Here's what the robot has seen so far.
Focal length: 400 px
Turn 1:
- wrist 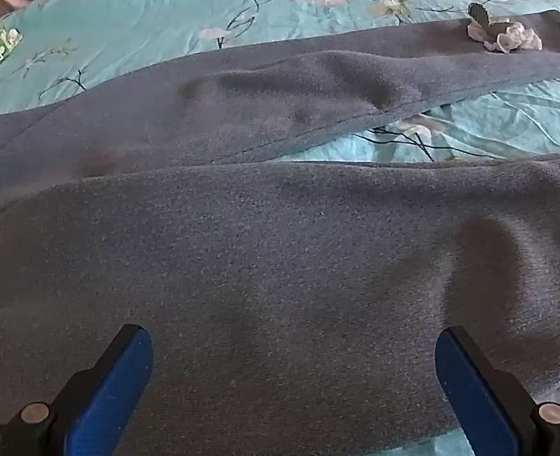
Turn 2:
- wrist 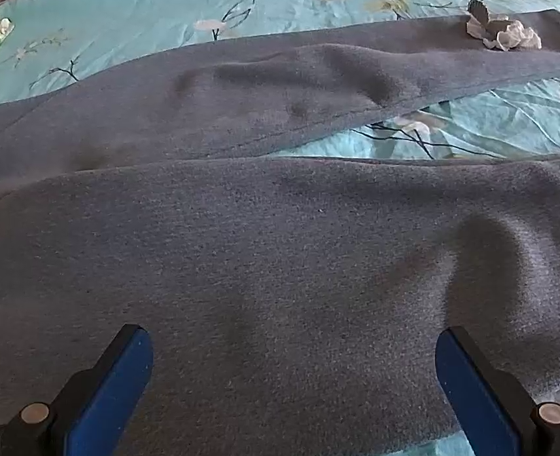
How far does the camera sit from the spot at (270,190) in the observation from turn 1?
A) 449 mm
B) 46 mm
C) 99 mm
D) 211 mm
D) 211 mm
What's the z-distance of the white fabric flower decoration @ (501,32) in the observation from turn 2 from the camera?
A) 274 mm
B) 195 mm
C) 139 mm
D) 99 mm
A) 274 mm
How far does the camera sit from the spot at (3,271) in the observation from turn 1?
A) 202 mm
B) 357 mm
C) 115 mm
A) 202 mm
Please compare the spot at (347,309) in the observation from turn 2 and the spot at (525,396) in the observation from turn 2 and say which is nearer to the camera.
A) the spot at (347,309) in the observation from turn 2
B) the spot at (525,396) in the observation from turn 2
B) the spot at (525,396) in the observation from turn 2
